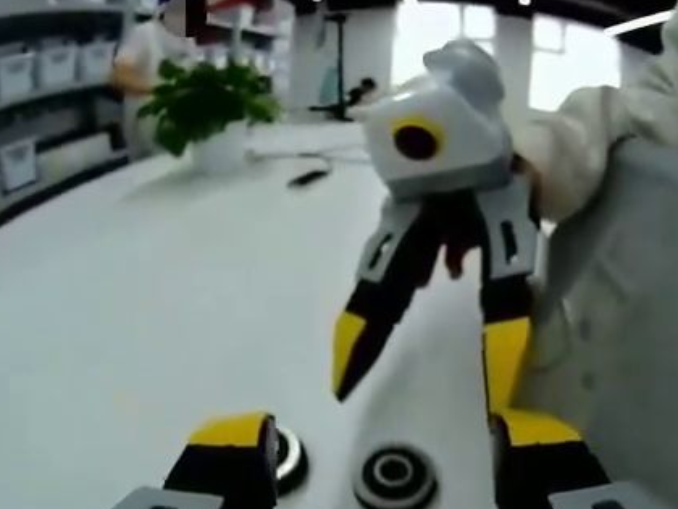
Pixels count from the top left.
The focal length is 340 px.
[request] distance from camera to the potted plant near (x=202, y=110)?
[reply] ~688mm
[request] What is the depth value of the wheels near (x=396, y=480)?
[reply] ~141mm
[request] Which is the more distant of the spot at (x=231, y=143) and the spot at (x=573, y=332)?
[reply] the spot at (x=231, y=143)
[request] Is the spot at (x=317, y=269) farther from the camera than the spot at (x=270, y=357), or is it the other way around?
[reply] the spot at (x=317, y=269)
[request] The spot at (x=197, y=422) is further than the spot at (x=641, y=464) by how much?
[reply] ~102mm
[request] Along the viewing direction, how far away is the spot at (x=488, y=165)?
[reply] ~165mm
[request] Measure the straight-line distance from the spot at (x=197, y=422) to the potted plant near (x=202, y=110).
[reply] ~691mm
